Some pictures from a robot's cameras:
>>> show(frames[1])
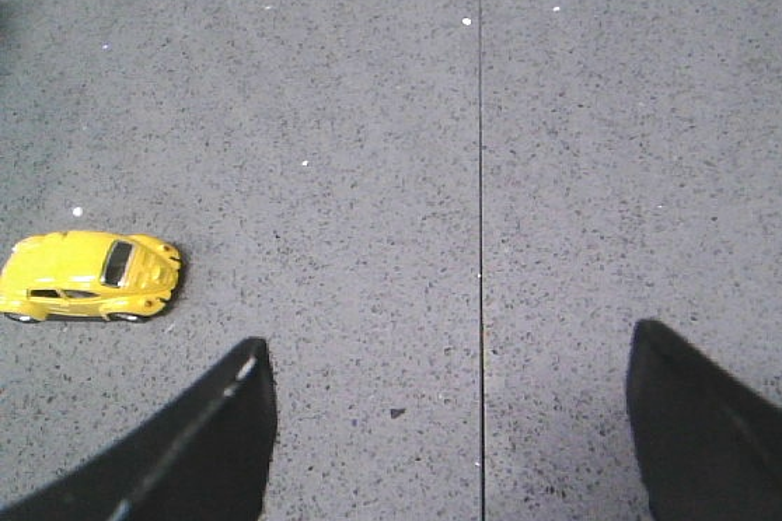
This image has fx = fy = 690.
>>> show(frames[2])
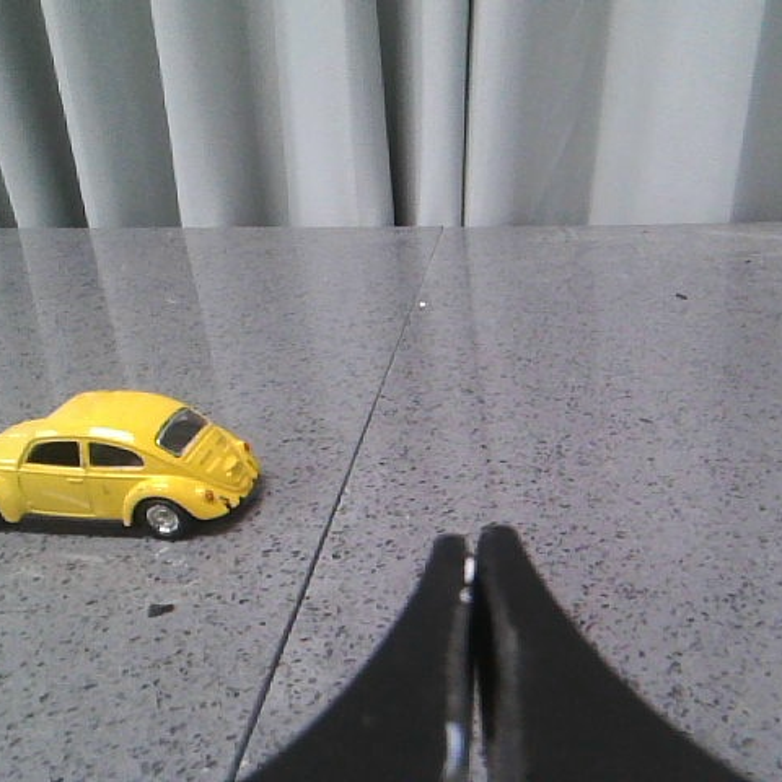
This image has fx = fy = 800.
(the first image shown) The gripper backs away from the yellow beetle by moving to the right.
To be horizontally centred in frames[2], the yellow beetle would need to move right.
